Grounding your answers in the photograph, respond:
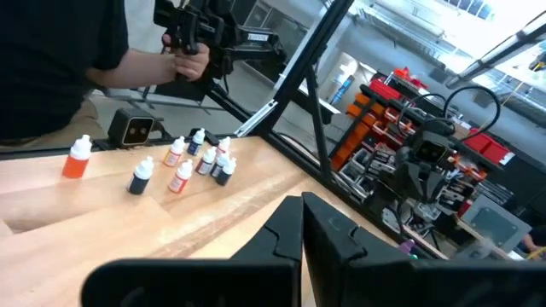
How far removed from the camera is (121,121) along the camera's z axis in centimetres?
36.6

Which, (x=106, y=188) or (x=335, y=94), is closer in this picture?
(x=106, y=188)

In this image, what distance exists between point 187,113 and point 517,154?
155.86 inches

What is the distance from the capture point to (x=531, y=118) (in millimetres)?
3472

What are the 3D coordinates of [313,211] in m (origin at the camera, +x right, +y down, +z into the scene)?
(0.012, 0.017, 0.085)

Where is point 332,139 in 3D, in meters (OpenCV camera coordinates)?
(0.563, -0.151, 2.699)

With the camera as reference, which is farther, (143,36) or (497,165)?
(143,36)

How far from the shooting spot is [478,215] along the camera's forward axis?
1.891 meters

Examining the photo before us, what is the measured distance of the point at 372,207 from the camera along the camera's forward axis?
2.255 feet

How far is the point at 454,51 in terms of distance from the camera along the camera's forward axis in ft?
12.081

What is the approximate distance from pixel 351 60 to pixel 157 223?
4.621 meters

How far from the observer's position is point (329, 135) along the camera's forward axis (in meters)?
2.744

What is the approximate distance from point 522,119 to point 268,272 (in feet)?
15.595

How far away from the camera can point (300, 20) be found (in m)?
4.291

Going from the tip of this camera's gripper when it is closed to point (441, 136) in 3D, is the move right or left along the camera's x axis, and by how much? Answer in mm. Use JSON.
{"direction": "right", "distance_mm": 294}

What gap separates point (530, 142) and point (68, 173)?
465.8cm

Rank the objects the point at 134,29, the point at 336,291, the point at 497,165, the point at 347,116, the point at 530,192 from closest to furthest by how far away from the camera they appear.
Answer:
the point at 336,291 < the point at 497,165 < the point at 134,29 < the point at 347,116 < the point at 530,192

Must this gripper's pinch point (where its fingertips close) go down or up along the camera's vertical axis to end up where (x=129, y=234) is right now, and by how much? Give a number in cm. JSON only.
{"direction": "down", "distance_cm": 6.1}

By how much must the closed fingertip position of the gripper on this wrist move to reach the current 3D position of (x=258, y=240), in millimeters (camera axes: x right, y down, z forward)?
(-14, 2, -42)

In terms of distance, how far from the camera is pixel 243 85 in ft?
13.054

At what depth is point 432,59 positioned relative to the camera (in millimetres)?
3946

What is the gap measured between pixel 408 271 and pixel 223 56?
32.33 inches

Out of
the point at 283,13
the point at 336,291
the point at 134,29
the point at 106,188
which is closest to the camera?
the point at 336,291

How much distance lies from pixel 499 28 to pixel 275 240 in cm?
406.5

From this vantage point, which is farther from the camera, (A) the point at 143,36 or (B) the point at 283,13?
(B) the point at 283,13

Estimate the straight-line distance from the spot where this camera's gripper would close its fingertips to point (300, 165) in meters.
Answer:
0.634

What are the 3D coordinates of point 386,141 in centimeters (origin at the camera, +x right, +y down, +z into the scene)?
(90.1, -11.1, 221.3)
